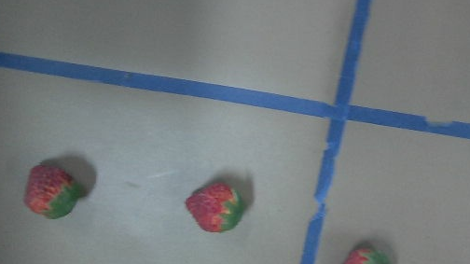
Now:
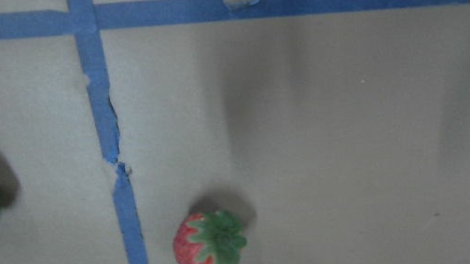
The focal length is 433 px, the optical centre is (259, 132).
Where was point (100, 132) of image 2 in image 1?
[319, 180]
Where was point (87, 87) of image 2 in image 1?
[324, 151]
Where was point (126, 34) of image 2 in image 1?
[360, 126]
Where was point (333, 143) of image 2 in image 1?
[465, 225]
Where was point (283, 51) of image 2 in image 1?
[451, 159]
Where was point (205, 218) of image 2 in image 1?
[372, 253]
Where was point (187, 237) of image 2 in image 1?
[362, 262]
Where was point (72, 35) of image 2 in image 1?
[329, 119]
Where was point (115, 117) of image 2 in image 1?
[332, 173]
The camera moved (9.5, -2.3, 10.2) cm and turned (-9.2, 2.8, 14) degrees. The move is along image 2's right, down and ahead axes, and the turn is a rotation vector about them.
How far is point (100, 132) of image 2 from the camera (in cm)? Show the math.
In image 1: (319, 180)
Lens distortion: small
Without the rotation = (319, 180) rotated by (9.2, -2.8, -14) degrees = (299, 98)
Shift in x = 299 - 100 = 199 px
Pixels from centre = 299 - 259 = 40 px
Depth = (focal length * move right - pixels from centre * move ahead) / shift = (433 * 9.5 - 40 * 10.2) / 199 = (4113.5 - 408) / 199 = 3705.5 / 199 = 18.6 cm
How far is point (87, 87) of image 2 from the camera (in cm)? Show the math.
In image 1: (324, 151)
Lens distortion: small
Without the rotation = (324, 151) rotated by (9.2, -2.8, -14) degrees = (297, 68)
Shift in x = 297 - 87 = 210 px
Pixels from centre = 297 - 259 = 38 px
Depth = (focal length * move right - pixels from centre * move ahead) / shift = (433 * 9.5 - 38 * 10.2) / 210 = (4113.5 - 387.6) / 210 = 3725.9 / 210 = 17.7 cm
